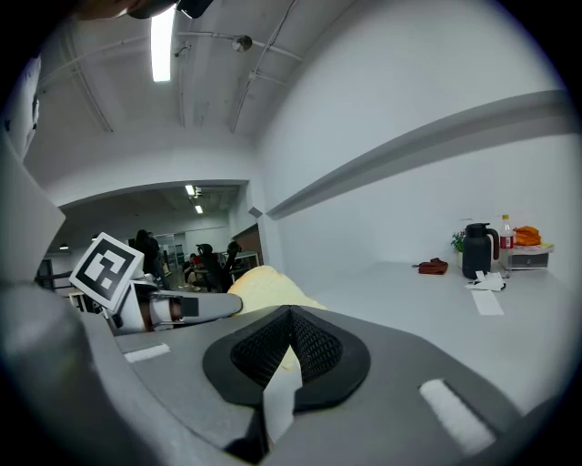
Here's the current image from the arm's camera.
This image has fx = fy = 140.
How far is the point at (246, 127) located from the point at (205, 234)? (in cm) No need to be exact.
~402 cm
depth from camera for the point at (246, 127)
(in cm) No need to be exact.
Depth: 204 cm.
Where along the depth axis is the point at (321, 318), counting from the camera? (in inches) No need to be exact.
The depth is 3 in.
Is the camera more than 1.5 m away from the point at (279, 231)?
Yes.
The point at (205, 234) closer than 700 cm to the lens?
Yes.
